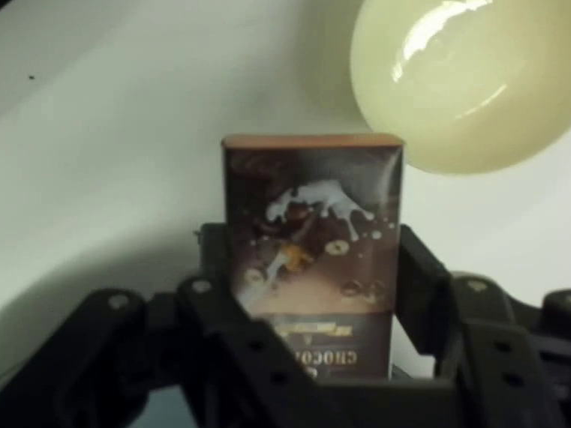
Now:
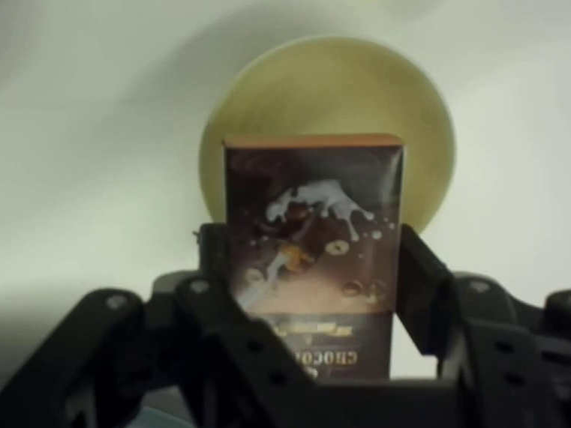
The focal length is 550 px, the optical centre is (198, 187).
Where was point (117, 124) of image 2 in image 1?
[242, 50]
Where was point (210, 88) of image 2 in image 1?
[337, 2]
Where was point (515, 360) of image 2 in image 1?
on the gripper
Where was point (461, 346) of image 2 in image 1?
on the gripper
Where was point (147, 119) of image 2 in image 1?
[273, 41]
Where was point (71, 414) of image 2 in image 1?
on the gripper
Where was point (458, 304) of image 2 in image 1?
on the gripper
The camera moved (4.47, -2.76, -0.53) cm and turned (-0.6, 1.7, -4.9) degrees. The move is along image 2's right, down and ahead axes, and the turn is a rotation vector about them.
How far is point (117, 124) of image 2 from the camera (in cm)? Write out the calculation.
Match in image 1: (242, 50)
Lens distortion: small
Corrected for the turn = (242, 50) rotated by (0.6, -1.7, 4.9) degrees = (238, 48)
Disparity in x = 238 − 117 = 121 px
Pixels from centre = 238 − 198 = 40 px
Depth = (focal length × move right − pixels from centre × move ahead) ÷ disparity = (550 × 4.47 − 40 × (-0.53)) ÷ 121 = (2458.5 − (-21.2)) ÷ 121 = 2479.7 ÷ 121 = 20.5 cm
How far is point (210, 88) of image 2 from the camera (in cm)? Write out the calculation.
Match in image 1: (337, 2)
Lens distortion: small
Corrected for the turn = (337, 2) rotated by (0.6, -1.7, 4.9) degrees = (336, 9)
Disparity in x = 336 − 210 = 126 px
Pixels from centre = 336 − 198 = 138 px
Depth = (focal length × move right − pixels from centre × move ahead) ÷ disparity = (550 × 4.47 − 138 × (-0.53)) ÷ 126 = (2458.5 − (-73.14)) ÷ 126 = 2531.64 ÷ 126 = 20.1 cm
